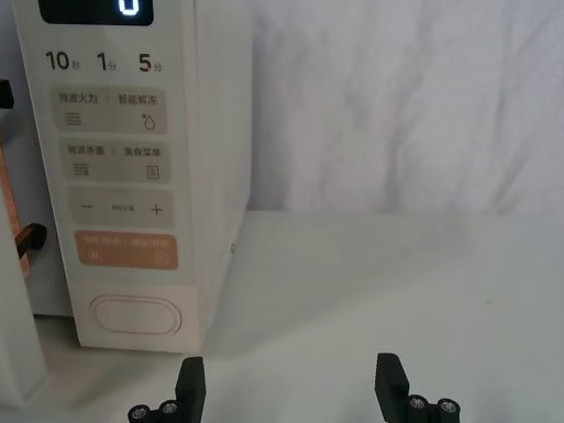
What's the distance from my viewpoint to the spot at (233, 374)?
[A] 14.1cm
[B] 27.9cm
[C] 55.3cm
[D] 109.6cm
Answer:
[B]
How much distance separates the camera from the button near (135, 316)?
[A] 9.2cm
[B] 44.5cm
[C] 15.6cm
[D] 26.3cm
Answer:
[D]
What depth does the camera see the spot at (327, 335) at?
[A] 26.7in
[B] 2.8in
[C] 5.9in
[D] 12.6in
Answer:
[D]
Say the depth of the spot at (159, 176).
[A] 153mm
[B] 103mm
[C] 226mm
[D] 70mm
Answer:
[C]
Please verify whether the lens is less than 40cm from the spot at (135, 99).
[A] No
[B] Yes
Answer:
[B]
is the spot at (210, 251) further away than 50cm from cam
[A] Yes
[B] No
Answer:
[B]
